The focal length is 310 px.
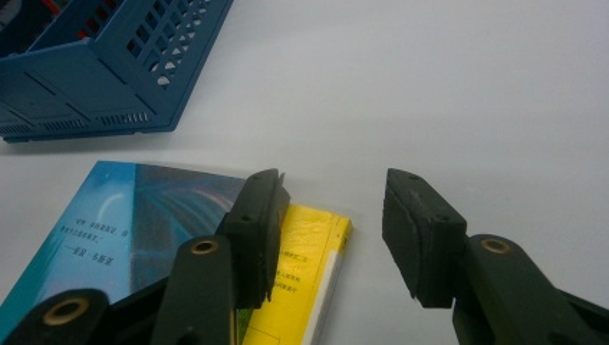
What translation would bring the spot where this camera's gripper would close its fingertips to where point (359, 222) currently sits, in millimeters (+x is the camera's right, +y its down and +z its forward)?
(25, 21, 74)

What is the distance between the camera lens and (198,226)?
17.7cm

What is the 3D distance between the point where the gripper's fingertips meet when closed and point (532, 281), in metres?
0.065

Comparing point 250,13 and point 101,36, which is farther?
point 250,13

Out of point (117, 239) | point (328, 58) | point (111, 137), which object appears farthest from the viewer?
point (111, 137)

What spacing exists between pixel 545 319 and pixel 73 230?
252mm

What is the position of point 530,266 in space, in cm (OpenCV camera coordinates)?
(4.6, 1.9, 6.2)

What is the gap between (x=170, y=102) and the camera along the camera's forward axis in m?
0.279

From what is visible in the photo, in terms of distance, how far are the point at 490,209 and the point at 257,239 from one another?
0.482 feet

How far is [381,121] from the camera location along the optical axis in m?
0.218

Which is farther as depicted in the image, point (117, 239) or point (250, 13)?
point (250, 13)

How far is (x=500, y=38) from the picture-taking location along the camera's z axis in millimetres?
224

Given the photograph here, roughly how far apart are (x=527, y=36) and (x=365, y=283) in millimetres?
205

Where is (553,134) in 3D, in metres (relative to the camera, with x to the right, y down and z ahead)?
(0.144, -0.023, 0.177)

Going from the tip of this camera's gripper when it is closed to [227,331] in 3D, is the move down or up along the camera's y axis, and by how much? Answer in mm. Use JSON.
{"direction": "down", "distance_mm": 16}

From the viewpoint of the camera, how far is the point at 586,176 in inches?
6.36

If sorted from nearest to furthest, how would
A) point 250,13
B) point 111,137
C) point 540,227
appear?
point 540,227 < point 111,137 < point 250,13

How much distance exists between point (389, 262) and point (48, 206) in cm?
30.4

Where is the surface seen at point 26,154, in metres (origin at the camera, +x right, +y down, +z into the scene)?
(-0.304, -0.021, 0.340)

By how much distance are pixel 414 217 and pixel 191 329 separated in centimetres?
5.6

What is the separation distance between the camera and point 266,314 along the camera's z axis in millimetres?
158

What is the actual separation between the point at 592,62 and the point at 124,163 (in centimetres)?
31.7

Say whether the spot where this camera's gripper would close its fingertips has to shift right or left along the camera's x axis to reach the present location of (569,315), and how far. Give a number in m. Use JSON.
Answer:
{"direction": "right", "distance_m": 0.035}

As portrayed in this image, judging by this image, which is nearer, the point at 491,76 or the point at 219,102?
the point at 491,76

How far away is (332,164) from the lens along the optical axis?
0.212 m

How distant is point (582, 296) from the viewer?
0.454 feet

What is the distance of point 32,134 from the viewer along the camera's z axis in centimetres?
33.9
